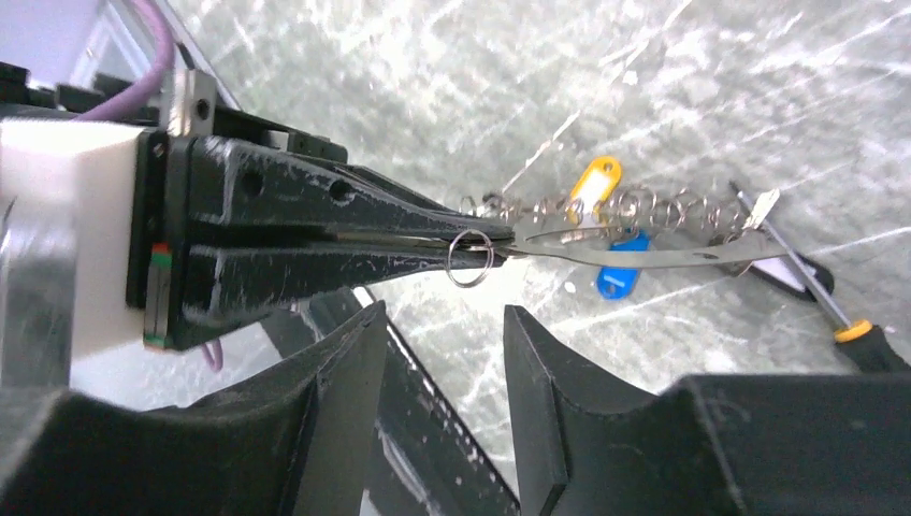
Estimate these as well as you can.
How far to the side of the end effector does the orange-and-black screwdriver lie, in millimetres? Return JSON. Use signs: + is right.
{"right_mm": 212}
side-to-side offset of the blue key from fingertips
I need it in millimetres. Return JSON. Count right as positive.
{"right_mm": 102}
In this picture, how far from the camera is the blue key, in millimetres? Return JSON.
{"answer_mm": 299}
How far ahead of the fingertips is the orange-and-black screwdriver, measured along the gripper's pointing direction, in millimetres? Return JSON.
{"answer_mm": 38}
